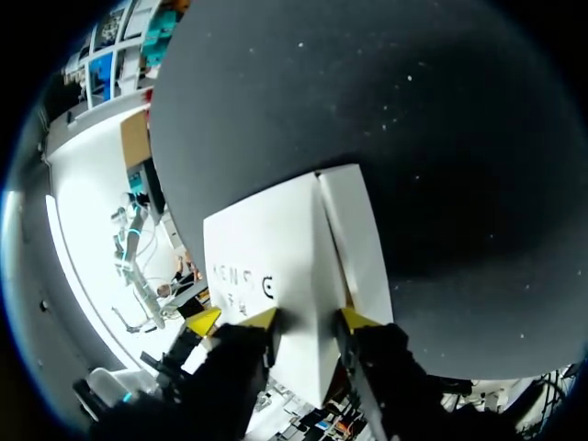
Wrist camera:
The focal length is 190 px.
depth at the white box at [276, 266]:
4.5 in.
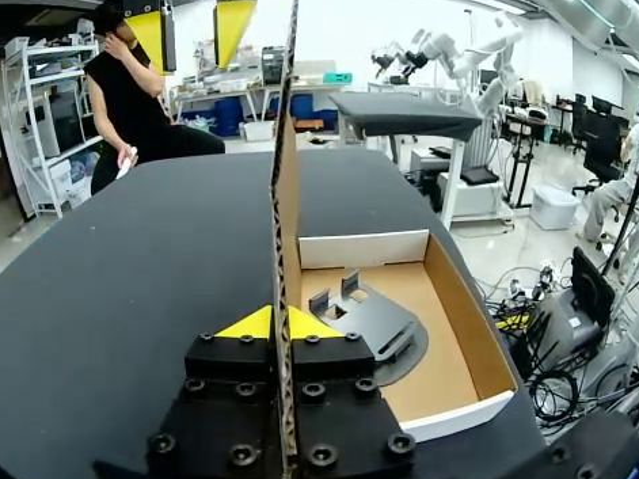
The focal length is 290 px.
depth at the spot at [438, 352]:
8.1 in.
